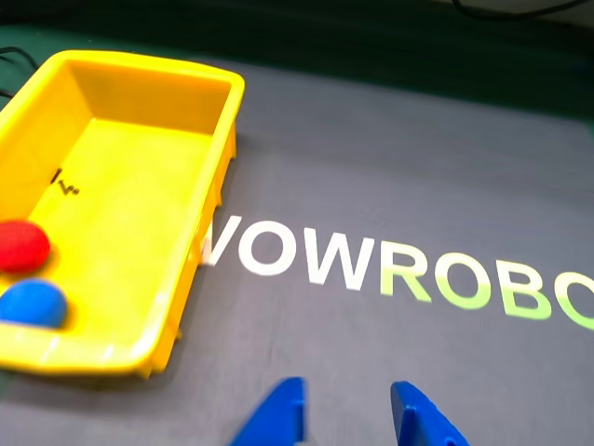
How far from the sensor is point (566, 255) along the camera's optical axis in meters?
0.265

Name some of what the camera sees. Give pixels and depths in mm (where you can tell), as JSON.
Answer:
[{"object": "blue ball", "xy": [33, 303]}, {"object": "red ball", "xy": [19, 247]}, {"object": "grey mat", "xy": [391, 168], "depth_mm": 304}, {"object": "yellow bin", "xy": [208, 201]}]

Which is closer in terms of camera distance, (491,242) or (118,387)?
(118,387)

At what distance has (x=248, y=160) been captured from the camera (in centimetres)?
29.6

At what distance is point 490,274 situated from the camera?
0.253m

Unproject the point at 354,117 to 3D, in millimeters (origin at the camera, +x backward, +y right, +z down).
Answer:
(-341, 60, -110)

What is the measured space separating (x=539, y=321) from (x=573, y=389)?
0.047 metres

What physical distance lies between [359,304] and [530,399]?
12.1 cm

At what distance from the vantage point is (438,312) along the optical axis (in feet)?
0.765

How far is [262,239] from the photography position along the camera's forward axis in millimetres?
255

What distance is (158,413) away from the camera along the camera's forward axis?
7.31 inches

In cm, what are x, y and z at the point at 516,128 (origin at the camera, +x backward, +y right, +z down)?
(-35.2, 23.6, -10.2)

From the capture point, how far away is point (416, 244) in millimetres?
262

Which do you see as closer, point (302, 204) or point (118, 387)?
point (118, 387)

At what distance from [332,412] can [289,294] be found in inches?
3.09

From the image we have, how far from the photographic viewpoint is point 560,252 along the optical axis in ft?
0.873

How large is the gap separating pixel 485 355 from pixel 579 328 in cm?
8.2
